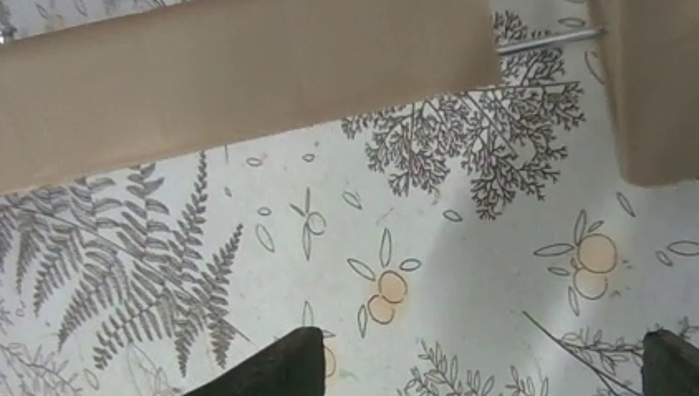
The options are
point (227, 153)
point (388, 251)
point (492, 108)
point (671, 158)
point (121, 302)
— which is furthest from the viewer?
point (121, 302)

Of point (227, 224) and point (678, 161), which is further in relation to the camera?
point (227, 224)

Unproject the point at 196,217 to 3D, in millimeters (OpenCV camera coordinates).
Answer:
(-49, 7, 252)

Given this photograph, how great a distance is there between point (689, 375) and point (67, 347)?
254 mm

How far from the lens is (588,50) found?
17.0 centimetres

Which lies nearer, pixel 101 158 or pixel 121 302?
pixel 101 158

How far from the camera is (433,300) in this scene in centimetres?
19.9

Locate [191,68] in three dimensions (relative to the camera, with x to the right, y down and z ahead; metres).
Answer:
(-0.031, -0.026, 0.156)

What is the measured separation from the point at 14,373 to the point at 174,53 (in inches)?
8.59

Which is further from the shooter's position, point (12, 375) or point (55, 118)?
point (12, 375)

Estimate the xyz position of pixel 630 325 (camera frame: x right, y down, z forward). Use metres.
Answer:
(0.069, 0.031, 0.166)

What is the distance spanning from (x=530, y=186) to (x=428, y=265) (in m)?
0.038

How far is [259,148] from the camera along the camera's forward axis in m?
0.234

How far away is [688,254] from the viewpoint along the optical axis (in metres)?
0.157

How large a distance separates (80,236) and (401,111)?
147 millimetres

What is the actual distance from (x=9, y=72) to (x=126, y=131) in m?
0.025

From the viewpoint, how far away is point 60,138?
16.4cm

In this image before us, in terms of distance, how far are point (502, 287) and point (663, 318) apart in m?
0.043

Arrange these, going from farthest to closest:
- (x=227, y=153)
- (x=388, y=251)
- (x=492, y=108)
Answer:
(x=227, y=153) > (x=388, y=251) > (x=492, y=108)

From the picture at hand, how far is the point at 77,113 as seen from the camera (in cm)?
16.3

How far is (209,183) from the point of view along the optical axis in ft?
0.811

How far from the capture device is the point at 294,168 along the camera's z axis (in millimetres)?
226

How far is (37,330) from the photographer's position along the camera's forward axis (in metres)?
0.309
